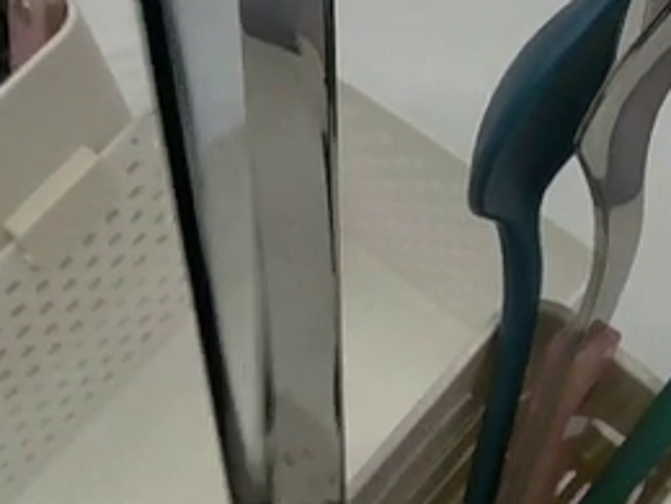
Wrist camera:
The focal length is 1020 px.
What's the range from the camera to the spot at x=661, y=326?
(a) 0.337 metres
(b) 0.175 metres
a
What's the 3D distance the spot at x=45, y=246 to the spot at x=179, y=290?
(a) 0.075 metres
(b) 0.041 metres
a
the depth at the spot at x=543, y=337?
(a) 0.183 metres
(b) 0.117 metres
a
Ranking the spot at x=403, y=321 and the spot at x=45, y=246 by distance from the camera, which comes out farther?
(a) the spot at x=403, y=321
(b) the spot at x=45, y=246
a
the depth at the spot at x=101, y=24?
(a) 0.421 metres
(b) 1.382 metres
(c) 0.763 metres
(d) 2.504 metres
a
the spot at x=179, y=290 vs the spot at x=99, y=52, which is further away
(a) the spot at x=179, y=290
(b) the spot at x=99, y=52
a
